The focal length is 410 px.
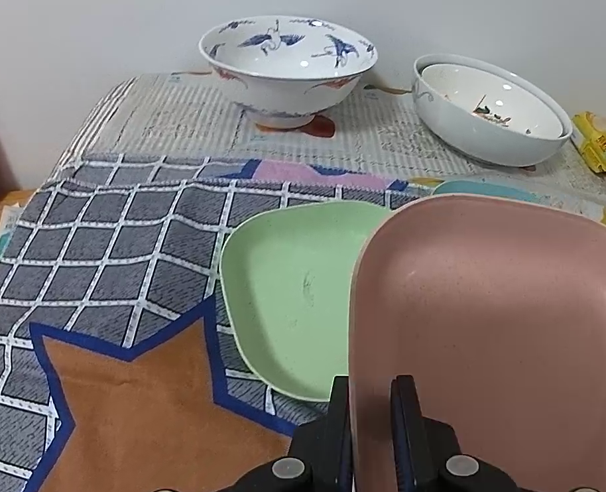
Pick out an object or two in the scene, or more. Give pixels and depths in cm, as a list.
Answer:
- pink plate (511,340): 14.0 cm
- green plate (288,296): 27.2 cm

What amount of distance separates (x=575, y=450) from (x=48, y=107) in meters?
0.690

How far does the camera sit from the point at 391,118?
45.6 centimetres

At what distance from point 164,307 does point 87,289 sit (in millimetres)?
60

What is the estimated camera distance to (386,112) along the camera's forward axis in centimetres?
46.4

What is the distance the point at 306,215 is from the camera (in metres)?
0.295

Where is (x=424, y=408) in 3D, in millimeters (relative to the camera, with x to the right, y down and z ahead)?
(40, 55, 126)

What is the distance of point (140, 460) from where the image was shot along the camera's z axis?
0.183 metres

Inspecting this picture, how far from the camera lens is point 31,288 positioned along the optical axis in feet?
0.816

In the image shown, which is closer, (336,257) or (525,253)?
(525,253)

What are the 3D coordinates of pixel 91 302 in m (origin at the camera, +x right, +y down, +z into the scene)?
(-0.138, 0.032, 0.237)

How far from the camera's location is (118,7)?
0.420 meters

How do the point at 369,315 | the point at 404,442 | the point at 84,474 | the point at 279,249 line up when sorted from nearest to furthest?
1. the point at 404,442
2. the point at 369,315
3. the point at 84,474
4. the point at 279,249

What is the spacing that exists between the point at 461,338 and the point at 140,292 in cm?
19.1

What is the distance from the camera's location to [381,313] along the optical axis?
13.9 cm

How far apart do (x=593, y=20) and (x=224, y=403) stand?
633 millimetres

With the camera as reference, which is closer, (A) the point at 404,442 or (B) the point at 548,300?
(A) the point at 404,442

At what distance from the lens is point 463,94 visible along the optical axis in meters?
0.474
